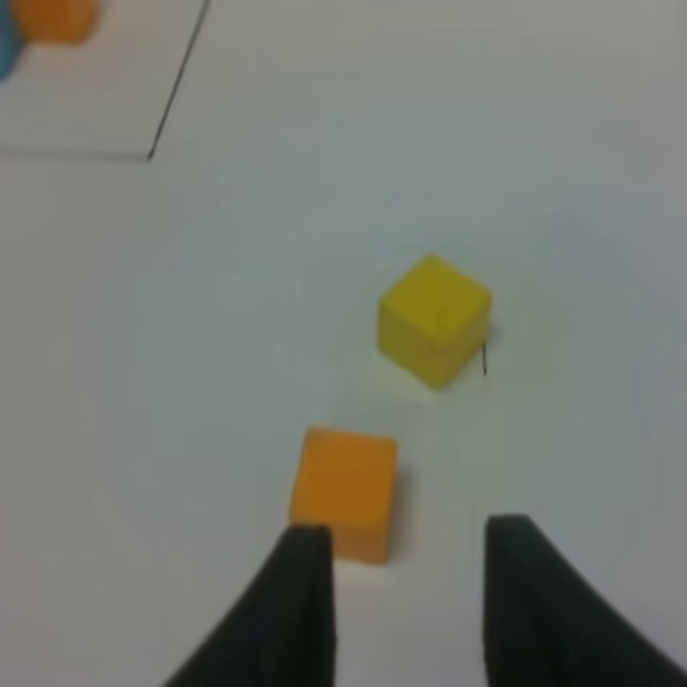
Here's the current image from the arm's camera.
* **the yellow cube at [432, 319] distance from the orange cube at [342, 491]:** 97 mm.
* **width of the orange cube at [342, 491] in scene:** 41 mm.
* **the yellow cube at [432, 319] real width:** 54 mm.
